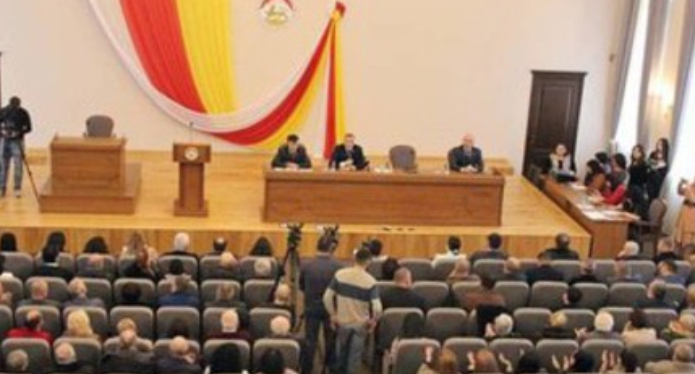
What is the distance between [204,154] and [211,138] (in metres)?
3.91

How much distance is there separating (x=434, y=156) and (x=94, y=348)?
32.3ft

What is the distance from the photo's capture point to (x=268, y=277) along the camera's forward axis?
1041 centimetres

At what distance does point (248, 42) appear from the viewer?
1681 centimetres

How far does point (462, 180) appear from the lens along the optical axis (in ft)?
45.4

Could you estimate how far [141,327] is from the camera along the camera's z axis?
9.20m

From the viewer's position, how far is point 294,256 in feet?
41.1

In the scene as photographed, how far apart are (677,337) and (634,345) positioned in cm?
60

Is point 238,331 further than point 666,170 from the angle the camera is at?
No

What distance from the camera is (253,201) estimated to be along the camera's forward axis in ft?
48.4

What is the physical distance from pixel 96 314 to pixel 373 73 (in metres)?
8.96

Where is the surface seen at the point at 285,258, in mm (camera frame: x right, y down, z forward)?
(-704, 815, 12099)

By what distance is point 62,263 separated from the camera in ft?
34.6

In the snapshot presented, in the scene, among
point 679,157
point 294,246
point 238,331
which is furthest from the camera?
point 679,157

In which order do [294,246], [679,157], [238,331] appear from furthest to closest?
1. [679,157]
2. [294,246]
3. [238,331]

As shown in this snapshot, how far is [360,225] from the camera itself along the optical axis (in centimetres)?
1378

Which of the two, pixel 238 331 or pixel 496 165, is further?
pixel 496 165

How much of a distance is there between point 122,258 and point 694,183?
7.49 metres

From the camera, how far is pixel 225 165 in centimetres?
1663

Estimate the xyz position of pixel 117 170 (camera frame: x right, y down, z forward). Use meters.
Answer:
(-2.94, -0.21, 13.48)

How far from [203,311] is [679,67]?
28.2ft

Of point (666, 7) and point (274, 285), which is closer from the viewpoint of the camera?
point (274, 285)

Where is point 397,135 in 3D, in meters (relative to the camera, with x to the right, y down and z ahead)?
(0.82, -0.85, 17.40)
